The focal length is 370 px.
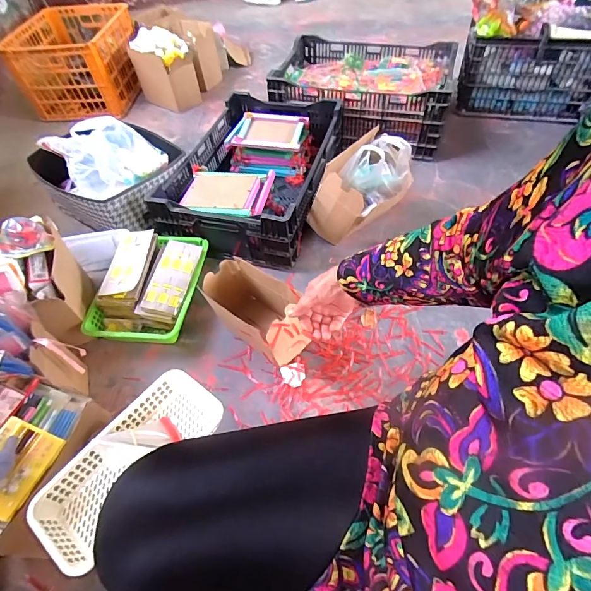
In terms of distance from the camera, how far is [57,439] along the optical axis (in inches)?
21.71

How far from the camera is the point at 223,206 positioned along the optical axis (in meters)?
0.974

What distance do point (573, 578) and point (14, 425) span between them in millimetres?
664

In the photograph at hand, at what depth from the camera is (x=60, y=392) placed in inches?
24.86

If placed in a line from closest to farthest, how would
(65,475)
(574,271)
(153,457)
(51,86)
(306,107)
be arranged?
(574,271) → (153,457) → (65,475) → (306,107) → (51,86)

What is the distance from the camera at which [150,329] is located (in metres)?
0.934

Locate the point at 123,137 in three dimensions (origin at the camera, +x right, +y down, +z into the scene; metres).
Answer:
(-0.538, -0.494, 1.161)

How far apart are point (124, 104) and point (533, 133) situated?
1784 millimetres

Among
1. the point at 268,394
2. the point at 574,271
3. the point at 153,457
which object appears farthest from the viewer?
the point at 268,394

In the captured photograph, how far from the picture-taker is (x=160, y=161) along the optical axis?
112.0 cm

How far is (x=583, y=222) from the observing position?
16.1cm

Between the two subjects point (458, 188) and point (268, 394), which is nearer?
point (268, 394)

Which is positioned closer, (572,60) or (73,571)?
(73,571)

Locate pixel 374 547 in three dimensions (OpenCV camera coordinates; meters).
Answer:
(0.063, 0.201, 0.296)

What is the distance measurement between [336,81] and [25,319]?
125.8 centimetres

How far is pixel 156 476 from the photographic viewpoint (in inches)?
12.77

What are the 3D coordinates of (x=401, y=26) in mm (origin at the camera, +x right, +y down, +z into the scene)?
(669, -1701, 2353)

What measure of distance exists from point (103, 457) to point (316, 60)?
166.4 cm

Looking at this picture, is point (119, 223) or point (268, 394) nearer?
point (268, 394)

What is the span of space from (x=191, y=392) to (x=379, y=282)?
35.8cm

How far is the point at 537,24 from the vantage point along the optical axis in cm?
127.9

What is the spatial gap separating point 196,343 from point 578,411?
0.855 meters

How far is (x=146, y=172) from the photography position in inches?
42.85
